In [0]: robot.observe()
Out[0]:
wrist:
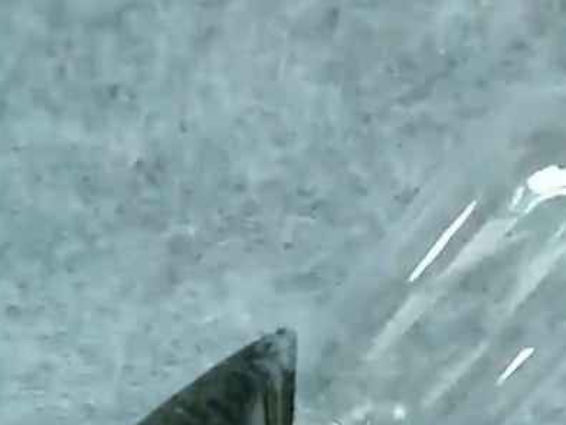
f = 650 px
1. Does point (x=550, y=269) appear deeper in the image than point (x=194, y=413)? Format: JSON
{"estimate": true}
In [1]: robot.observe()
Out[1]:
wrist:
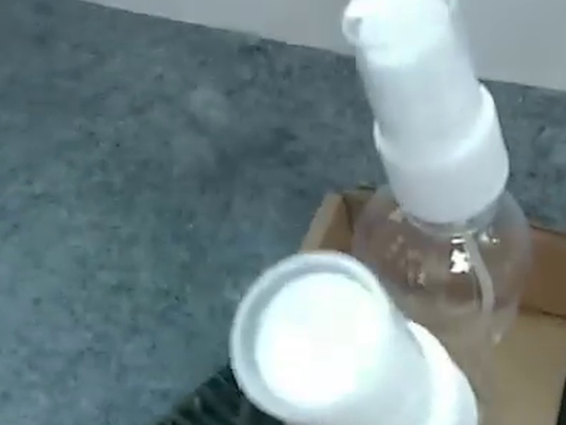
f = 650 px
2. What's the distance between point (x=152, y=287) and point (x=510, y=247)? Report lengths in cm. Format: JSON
{"estimate_cm": 15.3}
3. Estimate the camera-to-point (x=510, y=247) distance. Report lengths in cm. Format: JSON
{"estimate_cm": 13.3}
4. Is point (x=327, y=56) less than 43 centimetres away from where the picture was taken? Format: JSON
{"estimate": true}
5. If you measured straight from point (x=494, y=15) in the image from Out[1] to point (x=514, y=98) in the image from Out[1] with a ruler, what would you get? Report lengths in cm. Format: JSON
{"estimate_cm": 3.8}
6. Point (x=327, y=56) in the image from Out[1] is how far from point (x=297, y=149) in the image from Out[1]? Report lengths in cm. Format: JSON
{"estimate_cm": 6.0}
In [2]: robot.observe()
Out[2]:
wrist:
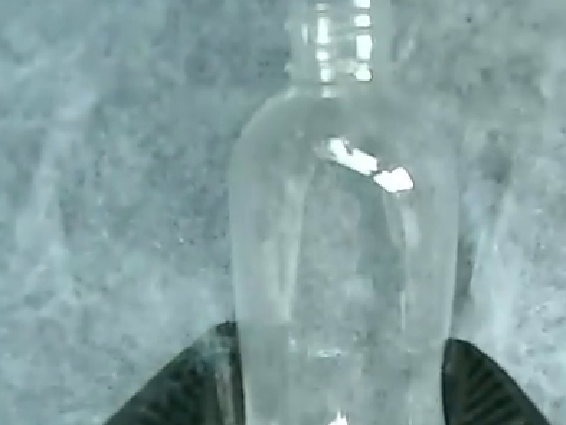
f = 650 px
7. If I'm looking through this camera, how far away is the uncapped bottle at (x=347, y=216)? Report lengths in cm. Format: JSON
{"estimate_cm": 12.4}
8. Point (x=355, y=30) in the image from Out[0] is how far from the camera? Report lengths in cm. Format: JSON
{"estimate_cm": 12.7}
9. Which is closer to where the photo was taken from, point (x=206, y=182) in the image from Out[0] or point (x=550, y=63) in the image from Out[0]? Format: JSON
{"estimate": "point (x=550, y=63) in the image from Out[0]"}
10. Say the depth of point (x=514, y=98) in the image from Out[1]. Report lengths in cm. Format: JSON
{"estimate_cm": 28.2}
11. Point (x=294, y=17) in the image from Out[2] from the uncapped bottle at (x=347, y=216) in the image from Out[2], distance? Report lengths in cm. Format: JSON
{"estimate_cm": 3.9}
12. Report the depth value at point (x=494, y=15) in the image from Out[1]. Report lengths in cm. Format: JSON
{"estimate_cm": 26.9}
